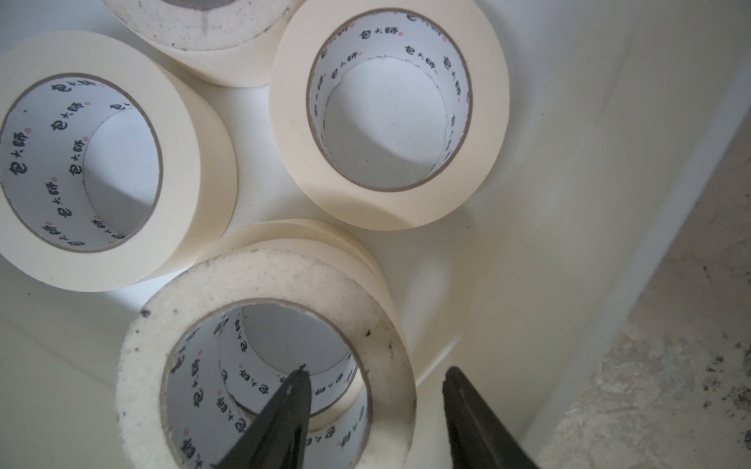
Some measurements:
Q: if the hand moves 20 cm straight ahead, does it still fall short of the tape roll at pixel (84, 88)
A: no
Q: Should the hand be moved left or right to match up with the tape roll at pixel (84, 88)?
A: left
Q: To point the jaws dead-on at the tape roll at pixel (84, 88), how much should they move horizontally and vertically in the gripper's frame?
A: 14.9 cm left, 9.0 cm up
